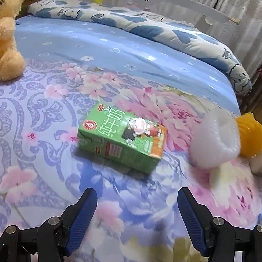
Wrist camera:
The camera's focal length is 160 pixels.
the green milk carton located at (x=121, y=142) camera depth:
0.147 metres.
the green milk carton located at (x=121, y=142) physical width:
0.056 metres.
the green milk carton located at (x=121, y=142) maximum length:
0.084 metres.
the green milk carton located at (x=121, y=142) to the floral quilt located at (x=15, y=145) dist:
0.125 metres.
